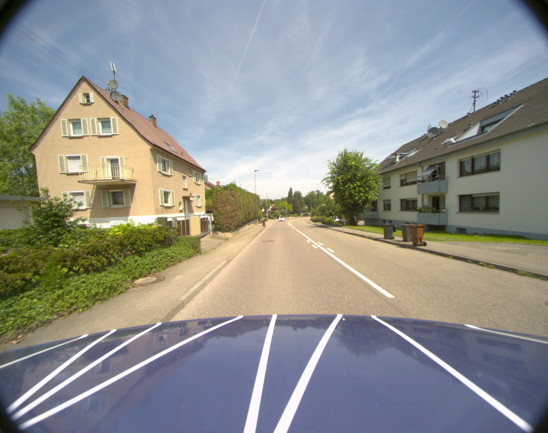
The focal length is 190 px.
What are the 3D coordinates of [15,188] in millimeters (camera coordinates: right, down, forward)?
(-24421, -2820, 18122)

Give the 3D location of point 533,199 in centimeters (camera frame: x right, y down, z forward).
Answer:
(1393, -105, 1038)

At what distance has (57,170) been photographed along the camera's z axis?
14.6 m

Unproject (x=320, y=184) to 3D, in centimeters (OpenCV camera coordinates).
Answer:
(561, -422, 2356)

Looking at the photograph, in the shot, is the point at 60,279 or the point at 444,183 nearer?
the point at 60,279

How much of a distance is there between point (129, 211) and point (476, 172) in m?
25.5

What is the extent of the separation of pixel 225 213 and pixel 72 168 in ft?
41.6

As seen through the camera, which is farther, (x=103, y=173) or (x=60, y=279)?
(x=103, y=173)

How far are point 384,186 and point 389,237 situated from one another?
1333 centimetres

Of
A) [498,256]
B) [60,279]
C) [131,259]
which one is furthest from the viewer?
[498,256]

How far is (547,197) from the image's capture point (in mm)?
9826

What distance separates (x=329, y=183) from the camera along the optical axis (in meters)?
23.5

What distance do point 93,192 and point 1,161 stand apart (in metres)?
12.6

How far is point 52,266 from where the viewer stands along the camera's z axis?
3129 millimetres

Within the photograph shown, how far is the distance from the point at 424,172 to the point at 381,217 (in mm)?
8251

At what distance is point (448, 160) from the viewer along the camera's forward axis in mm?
15198

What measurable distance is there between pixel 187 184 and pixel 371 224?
2434cm

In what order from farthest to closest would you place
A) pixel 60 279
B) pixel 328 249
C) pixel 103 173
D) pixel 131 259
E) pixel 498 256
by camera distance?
pixel 103 173, pixel 328 249, pixel 498 256, pixel 131 259, pixel 60 279

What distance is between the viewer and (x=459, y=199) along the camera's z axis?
14593mm

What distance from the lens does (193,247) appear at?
24.5 feet

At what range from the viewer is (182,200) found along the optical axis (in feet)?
62.5

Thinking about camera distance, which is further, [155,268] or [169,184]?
[169,184]

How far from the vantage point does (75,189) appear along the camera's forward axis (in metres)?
14.7
